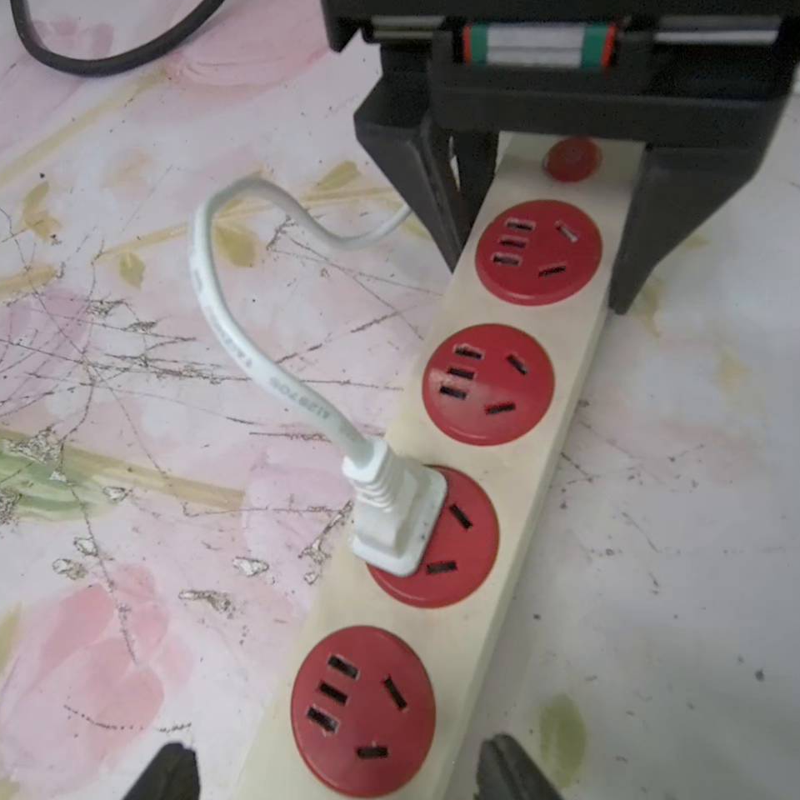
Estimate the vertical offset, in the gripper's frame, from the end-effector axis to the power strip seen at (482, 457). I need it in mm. up by 15
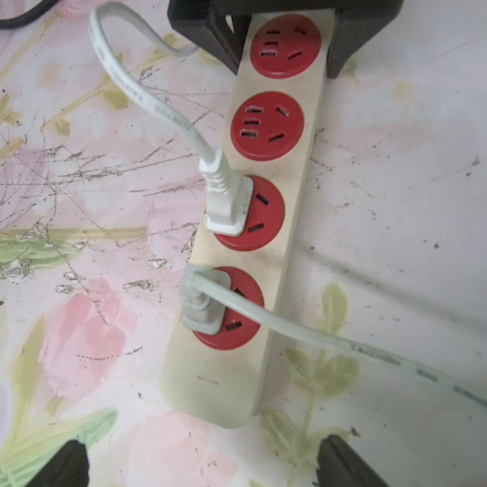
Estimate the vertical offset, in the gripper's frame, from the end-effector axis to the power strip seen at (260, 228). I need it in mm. up by 37
